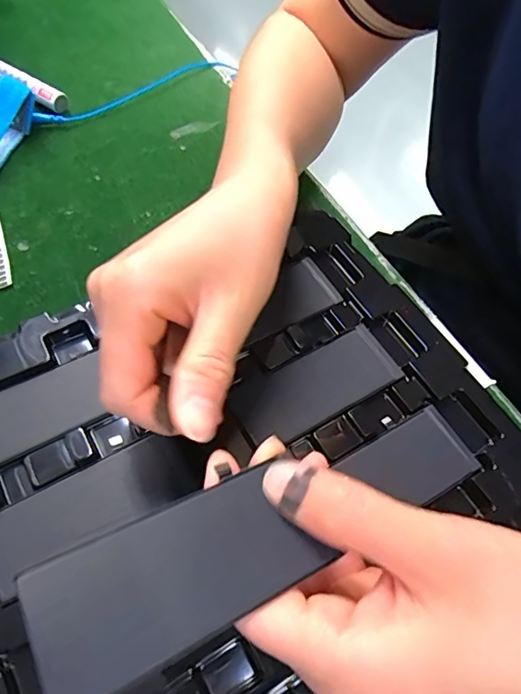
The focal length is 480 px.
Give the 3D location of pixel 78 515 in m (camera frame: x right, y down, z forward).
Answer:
(-0.083, 0.077, 0.218)

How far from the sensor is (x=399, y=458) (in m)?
0.25

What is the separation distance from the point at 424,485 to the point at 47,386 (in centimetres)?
19.7

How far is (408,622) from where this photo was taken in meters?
0.14

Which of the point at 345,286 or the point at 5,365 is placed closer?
the point at 5,365

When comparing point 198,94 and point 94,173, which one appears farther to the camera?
point 198,94

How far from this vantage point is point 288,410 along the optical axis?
25.7cm

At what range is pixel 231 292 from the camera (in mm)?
188

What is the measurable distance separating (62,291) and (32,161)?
0.388 ft

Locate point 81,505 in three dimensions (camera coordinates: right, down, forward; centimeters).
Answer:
(-8.2, 7.3, 21.9)

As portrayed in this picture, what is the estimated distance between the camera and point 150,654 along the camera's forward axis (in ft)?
0.42

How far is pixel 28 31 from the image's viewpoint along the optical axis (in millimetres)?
416

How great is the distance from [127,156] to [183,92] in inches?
3.68

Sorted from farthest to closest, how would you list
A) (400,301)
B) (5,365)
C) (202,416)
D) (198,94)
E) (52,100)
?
1. (198,94)
2. (52,100)
3. (400,301)
4. (5,365)
5. (202,416)

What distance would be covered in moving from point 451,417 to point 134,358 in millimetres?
172

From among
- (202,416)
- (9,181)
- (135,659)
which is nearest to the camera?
(135,659)

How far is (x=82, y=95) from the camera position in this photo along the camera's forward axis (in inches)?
14.82

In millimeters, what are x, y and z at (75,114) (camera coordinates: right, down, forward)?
(-142, -178, 362)

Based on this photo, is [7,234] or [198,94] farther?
[198,94]

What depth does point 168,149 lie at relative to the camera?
14.12 inches

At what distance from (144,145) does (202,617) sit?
1.070 feet

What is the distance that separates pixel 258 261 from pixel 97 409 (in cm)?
11.5

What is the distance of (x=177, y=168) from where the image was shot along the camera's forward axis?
1.145 ft
